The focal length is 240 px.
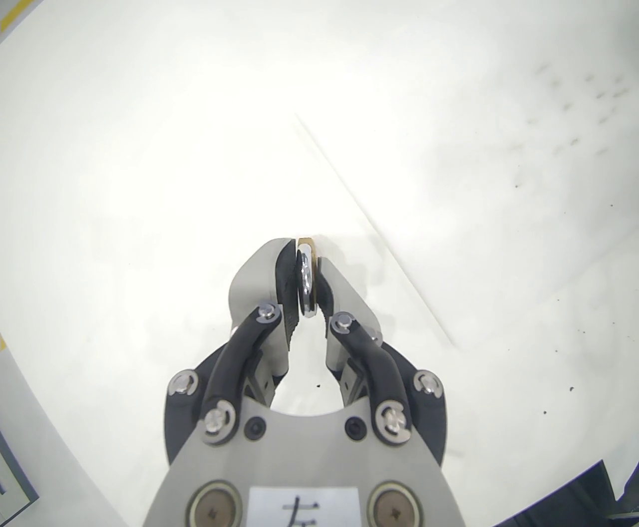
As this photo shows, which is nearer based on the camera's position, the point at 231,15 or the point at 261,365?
the point at 261,365

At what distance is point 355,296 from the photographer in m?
0.11

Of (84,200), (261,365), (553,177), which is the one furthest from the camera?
(84,200)

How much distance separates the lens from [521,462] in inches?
6.70

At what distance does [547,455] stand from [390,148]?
0.879 feet

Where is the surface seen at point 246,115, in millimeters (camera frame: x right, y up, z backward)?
(-44, 104, -163)

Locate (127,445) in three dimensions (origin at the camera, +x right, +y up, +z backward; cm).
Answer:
(-16.0, -15.9, -19.4)

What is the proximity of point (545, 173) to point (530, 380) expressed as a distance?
0.479ft

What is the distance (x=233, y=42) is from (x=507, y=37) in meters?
0.19

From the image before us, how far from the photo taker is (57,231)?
18.3 centimetres

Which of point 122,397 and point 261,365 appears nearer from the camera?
point 261,365

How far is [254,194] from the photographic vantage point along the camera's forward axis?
0.550 ft

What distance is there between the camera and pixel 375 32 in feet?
0.49

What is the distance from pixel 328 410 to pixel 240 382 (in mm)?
135

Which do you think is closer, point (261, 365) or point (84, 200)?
point (261, 365)

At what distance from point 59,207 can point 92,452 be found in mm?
220

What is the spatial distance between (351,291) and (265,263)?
4.1cm

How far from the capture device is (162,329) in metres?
0.18

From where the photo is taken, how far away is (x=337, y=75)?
15.5 cm

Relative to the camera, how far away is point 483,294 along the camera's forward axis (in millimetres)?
160

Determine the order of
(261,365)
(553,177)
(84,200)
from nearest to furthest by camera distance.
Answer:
(261,365), (553,177), (84,200)

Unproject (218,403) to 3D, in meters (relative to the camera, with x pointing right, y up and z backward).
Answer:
(-0.025, -0.038, -0.064)

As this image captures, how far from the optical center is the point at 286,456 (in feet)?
0.18
